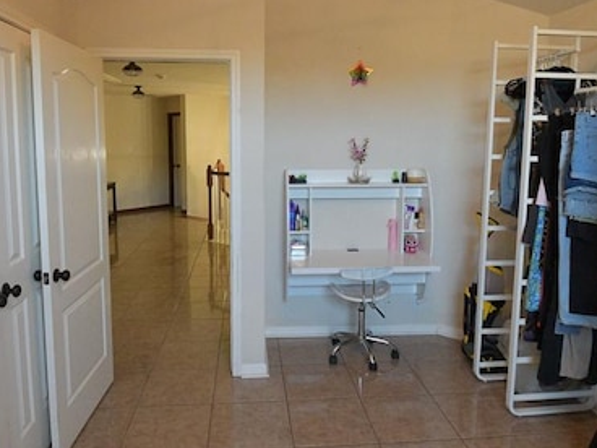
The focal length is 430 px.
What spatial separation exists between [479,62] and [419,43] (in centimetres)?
47

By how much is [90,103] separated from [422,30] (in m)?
2.44

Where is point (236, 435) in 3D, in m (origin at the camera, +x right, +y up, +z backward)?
(-0.34, -1.13, -2.46)

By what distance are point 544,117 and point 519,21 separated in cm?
123

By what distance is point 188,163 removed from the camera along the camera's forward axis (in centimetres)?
831

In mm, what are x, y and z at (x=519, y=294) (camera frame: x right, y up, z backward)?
(1239, -382, -2537)

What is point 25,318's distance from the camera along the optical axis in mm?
2010

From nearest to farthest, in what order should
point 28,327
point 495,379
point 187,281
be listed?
point 28,327 → point 495,379 → point 187,281

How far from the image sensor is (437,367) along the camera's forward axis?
322cm

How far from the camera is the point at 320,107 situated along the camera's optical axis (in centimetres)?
328

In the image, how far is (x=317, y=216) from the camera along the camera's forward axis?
11.2 feet

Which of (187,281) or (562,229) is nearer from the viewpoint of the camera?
(562,229)

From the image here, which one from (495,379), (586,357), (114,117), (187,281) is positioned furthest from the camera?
(114,117)

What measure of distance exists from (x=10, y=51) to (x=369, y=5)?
8.01ft

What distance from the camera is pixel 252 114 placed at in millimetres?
2690

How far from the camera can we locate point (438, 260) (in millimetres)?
3549

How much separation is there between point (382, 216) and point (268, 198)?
91 cm

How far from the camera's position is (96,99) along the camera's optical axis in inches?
96.7

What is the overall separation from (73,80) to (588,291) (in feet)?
9.26

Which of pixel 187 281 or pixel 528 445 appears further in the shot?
pixel 187 281

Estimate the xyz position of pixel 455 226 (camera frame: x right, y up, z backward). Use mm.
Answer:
(1226, -2, -3484)

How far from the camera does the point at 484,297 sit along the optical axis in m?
2.92

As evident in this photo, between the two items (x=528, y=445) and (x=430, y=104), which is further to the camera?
(x=430, y=104)
